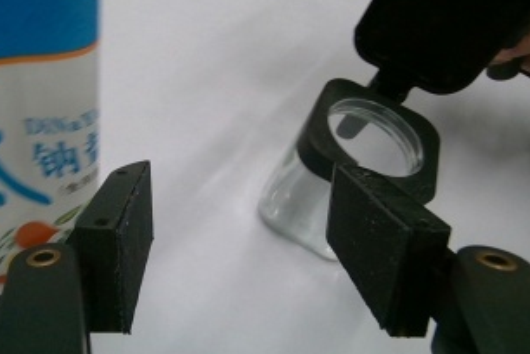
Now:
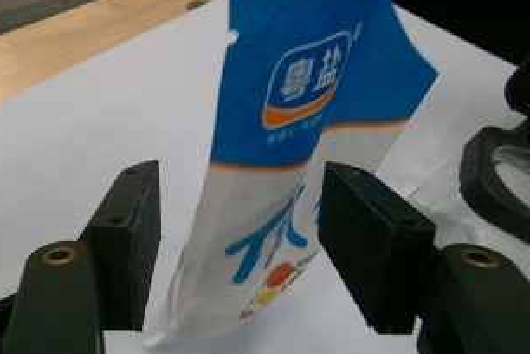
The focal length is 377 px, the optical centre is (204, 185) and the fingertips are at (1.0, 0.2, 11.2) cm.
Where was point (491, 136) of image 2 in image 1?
[335, 88]
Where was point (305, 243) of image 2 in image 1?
[48, 200]
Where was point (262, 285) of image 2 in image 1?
[7, 246]
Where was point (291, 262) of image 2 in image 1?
[45, 221]
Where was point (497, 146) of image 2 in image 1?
[341, 99]
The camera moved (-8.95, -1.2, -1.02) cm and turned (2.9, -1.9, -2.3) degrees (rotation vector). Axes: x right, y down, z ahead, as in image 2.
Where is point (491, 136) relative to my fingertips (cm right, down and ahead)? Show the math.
Match in image 1: (335, 88)
Lens distortion: small
Corrected for the turn = (335, 88) rotated by (-2.9, 1.9, 2.3) degrees = (351, 113)
Disparity in x = 351 − 491 = -140 px
Pixels from centre = 351 − 204 = 147 px
Depth = (focal length × move right − pixels from centre × move ahead) / disparity = (377 × (-8.95) − 147 × (-1.02)) / (-140) = (-3374.15 − (-149.94)) / (-140) = -3224.21 / (-140) = 23.0 cm
Right of the camera ≈ 17.7 cm
Down from the camera ≈ -3.1 cm
From the fingertips = (right, down, depth) − fingertips = (17.7, -3.1, 23.0) − (1.0, 0.2, 11.2) = (16.7, -3.3, 11.8) cm
Would closing now pinch that exact spot? no
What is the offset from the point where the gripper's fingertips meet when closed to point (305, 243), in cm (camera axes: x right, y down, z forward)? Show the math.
Match in image 1: (48, 200)
Lens distortion: small
Corrected for the turn = (48, 200) rotated by (-2.9, 1.9, 2.3) degrees = (61, 213)
Disparity in x = 61 − 305 = -244 px
Pixels from centre = 61 − 204 = -143 px
Depth = (focal length × move right − pixels from centre × move ahead) / disparity = (377 × (-8.95) − (-143) × (-1.02)) / (-244) = (-3374.15 − 145.86) / (-244) = -3520.01 / (-244) = 14.4 cm
Right of the camera = (x − centre x) × depth / focal length = (305 − 204) × 14.4 / 377 = 3.9 cm
Down from the camera = (y − centre y) × depth / focal length = (243 − 185) × 14.4 / 377 = 2.2 cm
From the fingertips = (right, down, depth) − fingertips = (3.9, 2.2, 14.4) − (1.0, 0.2, 11.2) = (2.9, 2.0, 3.2) cm
Would closing now pinch that exact spot? no
